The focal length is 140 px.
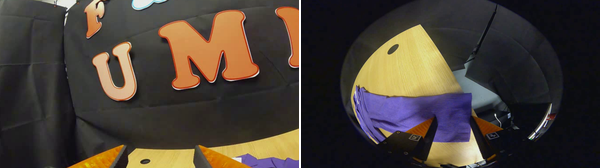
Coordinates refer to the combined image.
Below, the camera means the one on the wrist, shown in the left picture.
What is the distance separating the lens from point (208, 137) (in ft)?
2.05

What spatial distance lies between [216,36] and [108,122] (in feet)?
2.68

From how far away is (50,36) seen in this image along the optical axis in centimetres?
85.7

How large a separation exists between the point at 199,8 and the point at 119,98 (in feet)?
2.18

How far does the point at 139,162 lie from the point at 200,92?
1.752 feet

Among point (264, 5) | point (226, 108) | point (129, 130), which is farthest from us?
point (129, 130)

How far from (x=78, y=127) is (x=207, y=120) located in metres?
0.92

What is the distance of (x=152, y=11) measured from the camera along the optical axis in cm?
61.1

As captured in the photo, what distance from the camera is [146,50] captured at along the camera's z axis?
64.9cm

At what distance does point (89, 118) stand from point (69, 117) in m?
0.16

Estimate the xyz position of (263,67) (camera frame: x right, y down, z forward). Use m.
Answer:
(0.457, -0.079, 0.430)

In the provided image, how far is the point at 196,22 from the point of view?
0.52 meters

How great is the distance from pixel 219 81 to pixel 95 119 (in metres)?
0.82

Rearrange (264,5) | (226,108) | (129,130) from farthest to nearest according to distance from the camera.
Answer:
(129,130) > (226,108) > (264,5)

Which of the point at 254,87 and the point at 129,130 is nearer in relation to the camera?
the point at 254,87

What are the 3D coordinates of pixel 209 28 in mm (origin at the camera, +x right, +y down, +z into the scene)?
(239, -254, 493)

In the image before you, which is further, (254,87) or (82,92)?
(82,92)

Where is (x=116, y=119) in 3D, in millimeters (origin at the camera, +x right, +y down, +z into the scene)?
(-205, 247, 831)

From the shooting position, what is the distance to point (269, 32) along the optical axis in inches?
14.07

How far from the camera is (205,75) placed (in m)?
0.54

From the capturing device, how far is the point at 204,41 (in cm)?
51.2

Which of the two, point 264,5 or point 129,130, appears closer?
point 264,5

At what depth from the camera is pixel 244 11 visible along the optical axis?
0.40 metres
